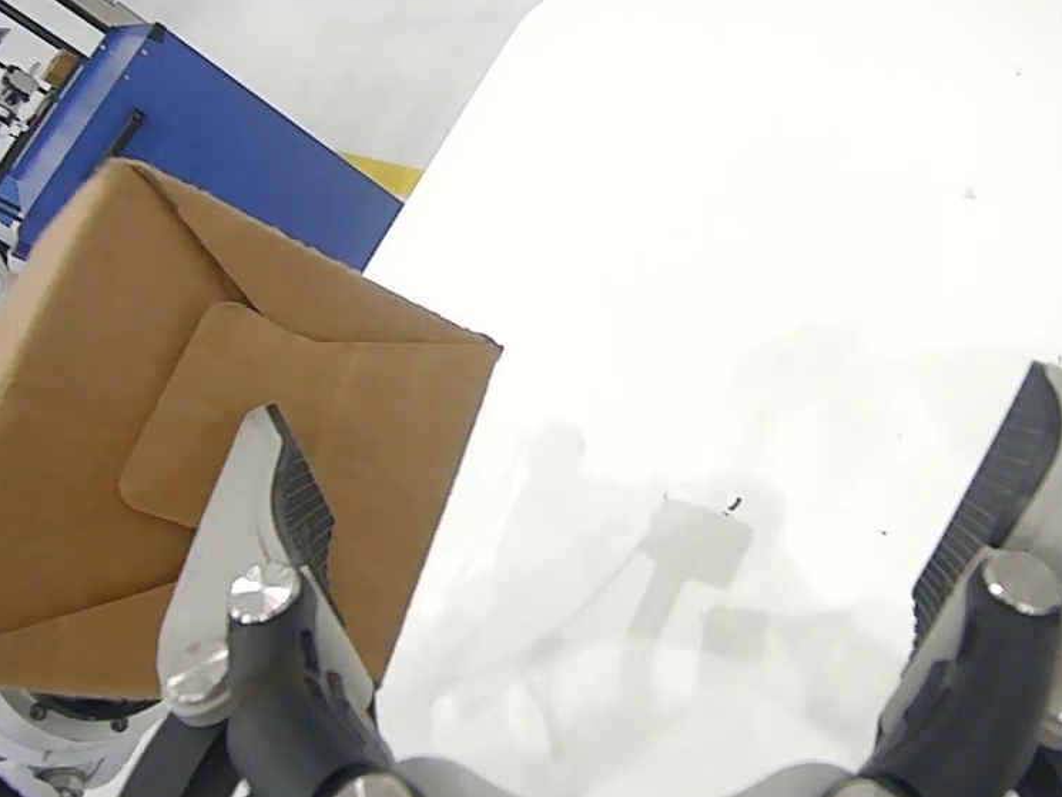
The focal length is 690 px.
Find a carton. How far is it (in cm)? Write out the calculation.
Location: (148, 444)
Opposite edges: (88, 692), (315, 251)
Size in the image = √((315 − 88)² + (692 − 251)²) = 496 px
Real size ≈ 8.6 cm
Distance = focal length × real size ÷ size in the image = 690 × 8.6 ÷ 496 = 12.0 cm
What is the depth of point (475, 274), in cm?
57.2
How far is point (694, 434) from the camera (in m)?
0.39
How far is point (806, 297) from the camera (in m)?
0.39
